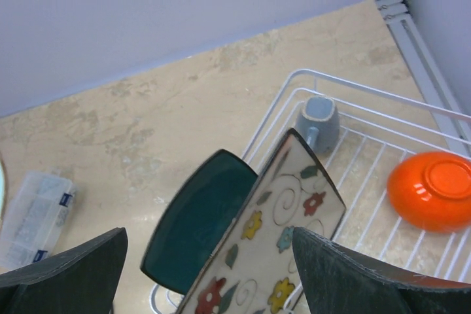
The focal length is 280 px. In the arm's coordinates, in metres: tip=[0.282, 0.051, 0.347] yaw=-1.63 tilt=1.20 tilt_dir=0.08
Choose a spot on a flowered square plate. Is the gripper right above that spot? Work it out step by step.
Flowered square plate: at (246, 282)
Where the gripper would land: (271, 266)
Error right in the picture ≈ -0.025 m
Error up in the picture ≈ -0.018 m
Picture right, in the arm's axes = (cos(yaw), sin(yaw)) = (cos(-1.63), sin(-1.63)) = (-0.059, -0.998)
Picture up, in the arm's axes = (-sin(yaw), cos(yaw)) = (0.998, -0.059)
Move = error right × picture right + error up × picture up = -0.025 × (-0.059, -0.998) + (-0.018) × (0.998, -0.059) = (-0.016, 0.026) m
Target = tip + move = (0.282, 0.051) + (-0.016, 0.026) = (0.266, 0.077) m
Length of the move = √((-0.016)² + 0.026²) = 0.031 m
Lined up (within 0.02 m)? 0.031 ≥ 0.02, so no
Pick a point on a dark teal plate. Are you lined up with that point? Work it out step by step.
Dark teal plate: at (201, 210)
Where the gripper would land: (271, 266)
Error right in the picture ≈ -0.071 m
Error up in the picture ≈ 0.063 m
Picture right, in the arm's axes = (cos(yaw), sin(yaw)) = (cos(-1.63), sin(-1.63)) = (-0.059, -0.998)
Picture up, in the arm's axes = (-sin(yaw), cos(yaw)) = (0.998, -0.059)
Move = error right × picture right + error up × picture up = -0.071 × (-0.059, -0.998) + 0.063 × (0.998, -0.059) = (0.067, 0.067) m
Target = tip + move = (0.282, 0.051) + (0.067, 0.067) = (0.349, 0.118) m
Length of the move = √(0.067² + 0.067²) = 0.095 m
Lined up (within 0.02 m)? 0.095 ≥ 0.02, so no
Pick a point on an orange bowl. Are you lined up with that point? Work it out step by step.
Orange bowl: at (436, 180)
Where the gripper would land: (271, 266)
Error right in the picture ≈ 0.205 m
Error up in the picture ≈ 0.093 m
Picture right, in the arm's axes = (cos(yaw), sin(yaw)) = (cos(-1.63), sin(-1.63)) = (-0.059, -0.998)
Picture up, in the arm's axes = (-sin(yaw), cos(yaw)) = (0.998, -0.059)
Move = error right × picture right + error up × picture up = 0.205 × (-0.059, -0.998) + 0.093 × (0.998, -0.059) = (0.081, -0.210) m
Target = tip + move = (0.282, 0.051) + (0.081, -0.210) = (0.363, -0.159) m
Length of the move = √(0.081² + (-0.210)²) = 0.225 m
Lined up (within 0.02 m)? 0.225 ≥ 0.02, so no
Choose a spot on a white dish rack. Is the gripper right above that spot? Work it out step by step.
White dish rack: at (388, 127)
Where the gripper would land: (271, 266)
Error right in the picture ≈ 0.198 m
Error up in the picture ≈ 0.216 m
Picture right, in the arm's axes = (cos(yaw), sin(yaw)) = (cos(-1.63), sin(-1.63)) = (-0.059, -0.998)
Picture up, in the arm's axes = (-sin(yaw), cos(yaw)) = (0.998, -0.059)
Move = error right × picture right + error up × picture up = 0.198 × (-0.059, -0.998) + 0.216 × (0.998, -0.059) = (0.204, -0.210) m
Target = tip + move = (0.282, 0.051) + (0.204, -0.210) = (0.486, -0.159) m
Length of the move = √(0.204² + (-0.210)²) = 0.293 m
Lined up (within 0.02 m)? 0.293 ≥ 0.02, so no
